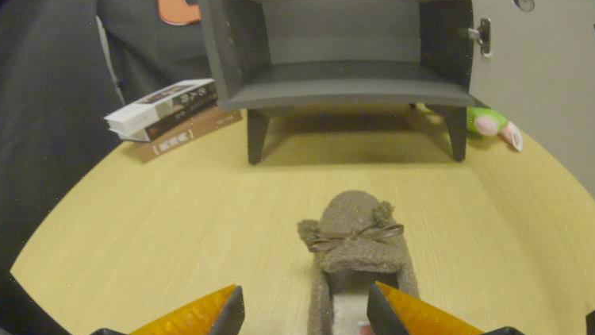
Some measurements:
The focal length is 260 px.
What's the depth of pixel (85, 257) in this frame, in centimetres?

26 centimetres or so.

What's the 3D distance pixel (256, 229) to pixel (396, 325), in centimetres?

Roughly 22 centimetres in a straight line.

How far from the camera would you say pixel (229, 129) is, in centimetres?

Roughly 60 centimetres from the viewpoint.

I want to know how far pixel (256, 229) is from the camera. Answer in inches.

The camera is 12 inches from pixel (256, 229).

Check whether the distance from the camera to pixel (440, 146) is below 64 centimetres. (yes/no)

yes

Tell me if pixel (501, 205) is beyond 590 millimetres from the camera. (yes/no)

no

